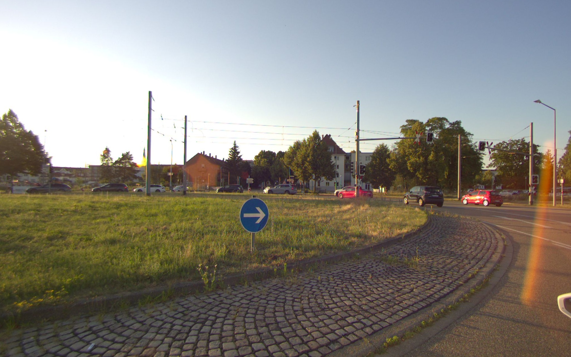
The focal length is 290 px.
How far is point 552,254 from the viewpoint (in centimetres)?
633

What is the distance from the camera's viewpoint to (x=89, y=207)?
436 inches

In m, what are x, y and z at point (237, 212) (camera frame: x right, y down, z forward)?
(-0.84, 0.56, 5.07)

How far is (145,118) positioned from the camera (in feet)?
80.0

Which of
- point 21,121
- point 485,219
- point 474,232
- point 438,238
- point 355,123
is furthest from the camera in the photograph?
point 21,121

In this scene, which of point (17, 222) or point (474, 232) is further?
point (474, 232)

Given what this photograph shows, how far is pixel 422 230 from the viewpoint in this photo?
8.58m

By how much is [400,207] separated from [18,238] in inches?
587

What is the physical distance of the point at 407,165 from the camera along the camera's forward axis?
4437cm

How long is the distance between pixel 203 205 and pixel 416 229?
809cm

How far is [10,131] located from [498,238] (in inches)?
3029

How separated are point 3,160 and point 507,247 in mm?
77928

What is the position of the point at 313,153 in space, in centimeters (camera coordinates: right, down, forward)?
(535, -449, 5608)

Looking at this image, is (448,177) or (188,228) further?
(448,177)

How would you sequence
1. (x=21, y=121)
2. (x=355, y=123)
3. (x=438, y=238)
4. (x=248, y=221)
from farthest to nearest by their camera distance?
(x=21, y=121) > (x=355, y=123) > (x=438, y=238) > (x=248, y=221)

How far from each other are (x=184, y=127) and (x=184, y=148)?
7.83 feet

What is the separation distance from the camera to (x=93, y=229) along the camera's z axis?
261 inches

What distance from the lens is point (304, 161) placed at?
59.3 metres

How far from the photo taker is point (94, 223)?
7.41 m

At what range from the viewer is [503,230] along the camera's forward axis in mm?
9647

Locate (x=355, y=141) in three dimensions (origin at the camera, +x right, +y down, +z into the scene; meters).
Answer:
(6.23, -3.21, 26.21)

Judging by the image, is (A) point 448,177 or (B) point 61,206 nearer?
(B) point 61,206

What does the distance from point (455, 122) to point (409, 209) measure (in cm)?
4458
